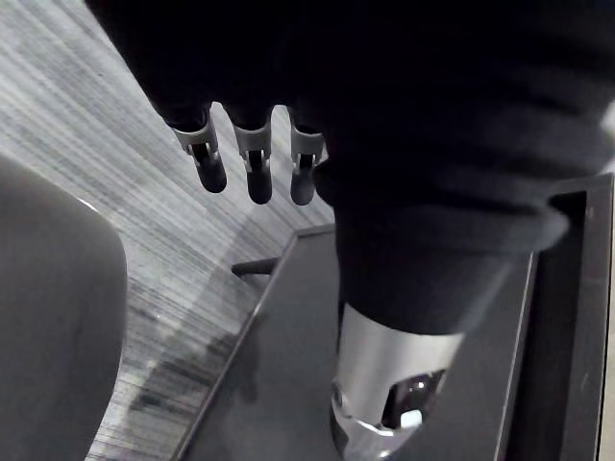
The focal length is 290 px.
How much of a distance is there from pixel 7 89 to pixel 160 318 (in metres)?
0.452

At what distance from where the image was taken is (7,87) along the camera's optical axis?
0.452m

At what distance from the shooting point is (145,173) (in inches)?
22.74

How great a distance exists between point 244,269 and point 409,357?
2.038 ft

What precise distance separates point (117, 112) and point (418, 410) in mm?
688

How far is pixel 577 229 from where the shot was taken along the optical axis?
0.747 ft

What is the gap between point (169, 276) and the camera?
22.97 inches

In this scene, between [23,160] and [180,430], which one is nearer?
[23,160]

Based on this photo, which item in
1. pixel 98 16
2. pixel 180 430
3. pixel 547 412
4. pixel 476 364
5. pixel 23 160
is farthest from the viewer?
pixel 180 430

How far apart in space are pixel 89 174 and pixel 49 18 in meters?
0.273

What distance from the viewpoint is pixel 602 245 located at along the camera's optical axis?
210 mm

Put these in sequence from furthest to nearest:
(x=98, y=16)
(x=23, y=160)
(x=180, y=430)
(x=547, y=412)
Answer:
(x=180, y=430) → (x=23, y=160) → (x=547, y=412) → (x=98, y=16)

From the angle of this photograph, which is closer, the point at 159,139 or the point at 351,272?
the point at 351,272

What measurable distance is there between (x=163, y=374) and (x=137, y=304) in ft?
0.476

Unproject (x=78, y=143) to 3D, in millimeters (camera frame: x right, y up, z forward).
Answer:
(-418, 166, 512)

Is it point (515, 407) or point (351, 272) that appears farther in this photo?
point (515, 407)

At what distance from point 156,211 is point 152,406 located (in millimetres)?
374

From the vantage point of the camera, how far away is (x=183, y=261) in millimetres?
603

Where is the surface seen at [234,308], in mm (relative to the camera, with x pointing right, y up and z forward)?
(-187, -166, 676)

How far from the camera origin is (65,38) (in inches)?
19.83

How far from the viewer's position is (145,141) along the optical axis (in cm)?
58.3

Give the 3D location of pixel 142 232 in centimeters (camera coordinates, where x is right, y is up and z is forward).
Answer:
(-33.5, 0.9, 56.4)

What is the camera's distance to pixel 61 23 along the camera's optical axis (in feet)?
1.639
